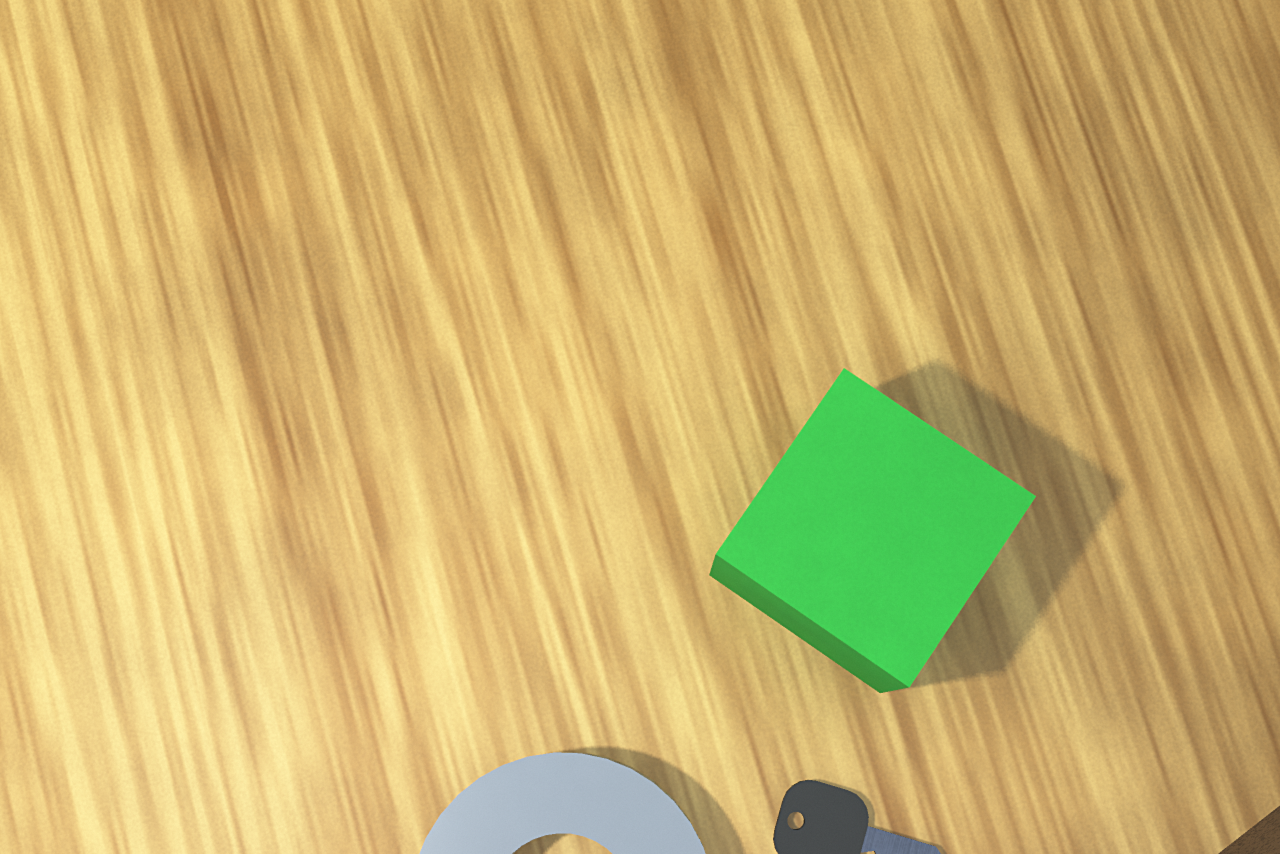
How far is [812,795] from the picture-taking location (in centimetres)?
39.5

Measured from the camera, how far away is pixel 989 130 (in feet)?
1.40

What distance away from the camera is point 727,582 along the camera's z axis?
1.298 ft

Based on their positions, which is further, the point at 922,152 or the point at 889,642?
the point at 922,152

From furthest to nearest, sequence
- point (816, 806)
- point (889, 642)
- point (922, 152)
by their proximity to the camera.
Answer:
point (922, 152)
point (816, 806)
point (889, 642)

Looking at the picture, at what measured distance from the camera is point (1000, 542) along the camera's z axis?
360 mm

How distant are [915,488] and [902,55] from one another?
0.408 ft

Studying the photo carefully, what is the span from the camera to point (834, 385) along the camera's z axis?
36.6 centimetres

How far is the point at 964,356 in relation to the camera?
41.6 centimetres

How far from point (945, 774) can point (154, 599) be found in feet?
0.62

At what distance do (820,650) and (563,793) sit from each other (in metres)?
0.07

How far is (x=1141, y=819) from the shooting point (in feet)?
1.30

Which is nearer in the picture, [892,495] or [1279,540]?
[892,495]

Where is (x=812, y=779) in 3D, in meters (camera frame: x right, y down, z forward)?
(0.040, 0.081, 0.399)

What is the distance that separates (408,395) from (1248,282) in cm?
20.3

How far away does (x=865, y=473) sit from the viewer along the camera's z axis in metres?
0.36

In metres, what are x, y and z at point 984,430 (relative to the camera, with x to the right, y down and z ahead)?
(0.082, 0.001, 0.413)
